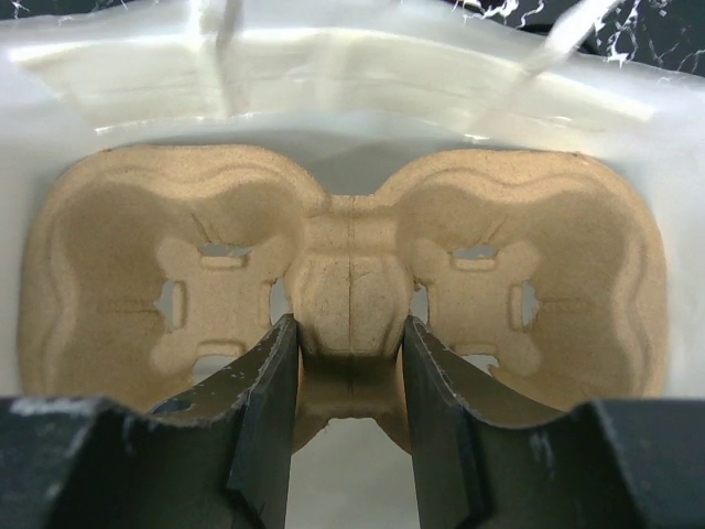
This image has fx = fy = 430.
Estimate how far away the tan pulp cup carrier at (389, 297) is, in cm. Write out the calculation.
Real size ≈ 21.1 cm
Endpoints: (23, 291), (664, 303)
Size in pixels = √((664 − 23)² + (303 − 291)²) = 641 px
Distance = focal length × real size ÷ size in pixels = 430 × 21.1 ÷ 641 = 14.2 cm
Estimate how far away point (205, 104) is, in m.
0.117
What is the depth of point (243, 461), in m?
0.068
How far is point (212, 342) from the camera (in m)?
0.170
